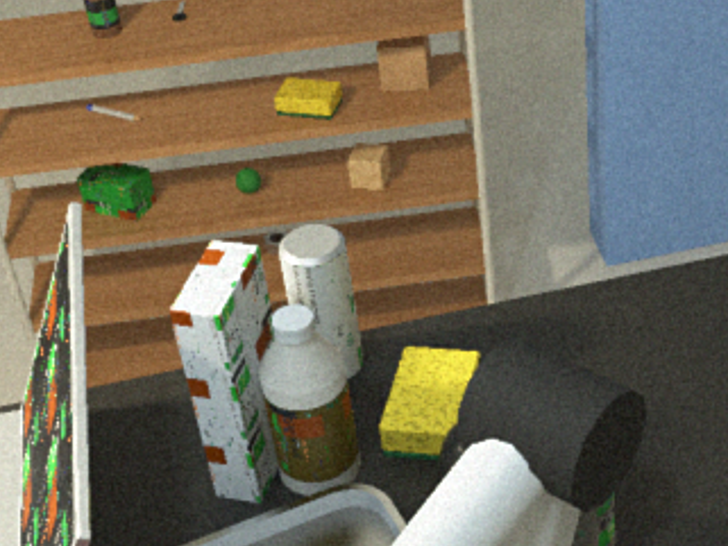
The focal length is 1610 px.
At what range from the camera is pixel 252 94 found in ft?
8.103

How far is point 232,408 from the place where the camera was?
1193 millimetres

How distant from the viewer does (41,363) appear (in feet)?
4.126

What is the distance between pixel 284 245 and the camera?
128.6 centimetres

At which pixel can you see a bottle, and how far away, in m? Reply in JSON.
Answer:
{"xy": [309, 404], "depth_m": 1.193}

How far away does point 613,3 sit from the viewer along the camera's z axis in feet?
8.081

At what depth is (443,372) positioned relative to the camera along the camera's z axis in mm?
1300

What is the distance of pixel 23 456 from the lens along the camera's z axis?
4.211 ft

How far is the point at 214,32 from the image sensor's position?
2.327 m
